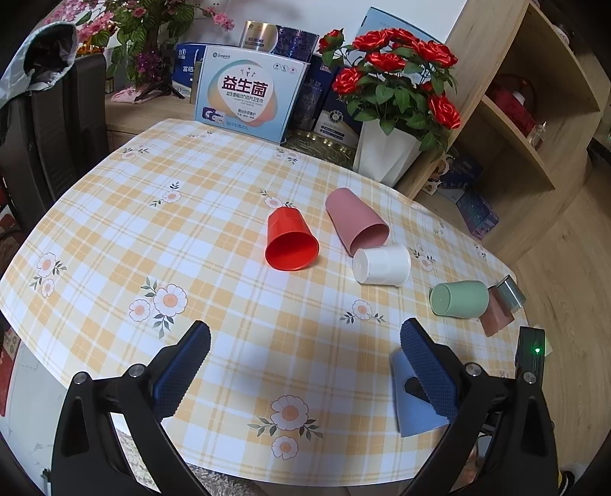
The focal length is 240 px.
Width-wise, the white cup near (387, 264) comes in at 0.053 m.
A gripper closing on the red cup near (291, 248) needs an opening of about 0.063 m.
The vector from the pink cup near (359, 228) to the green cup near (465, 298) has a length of 0.220 m.
